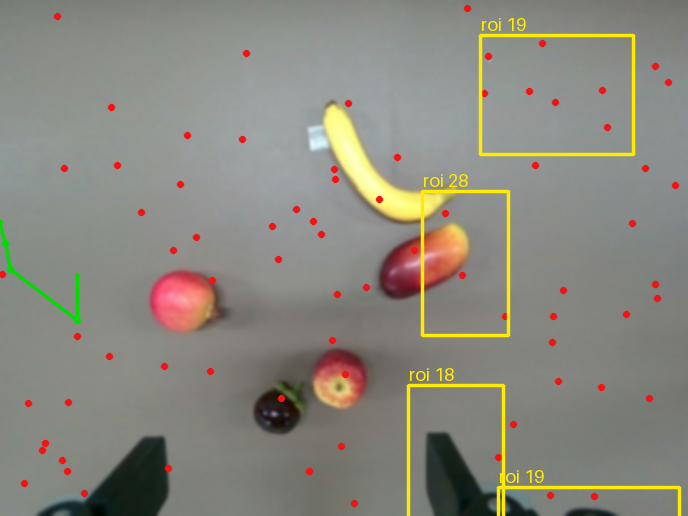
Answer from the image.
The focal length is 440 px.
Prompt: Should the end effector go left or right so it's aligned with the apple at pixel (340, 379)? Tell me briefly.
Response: Right, that's it.

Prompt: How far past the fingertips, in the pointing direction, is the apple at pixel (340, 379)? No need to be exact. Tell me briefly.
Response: Roughly 374 mm.

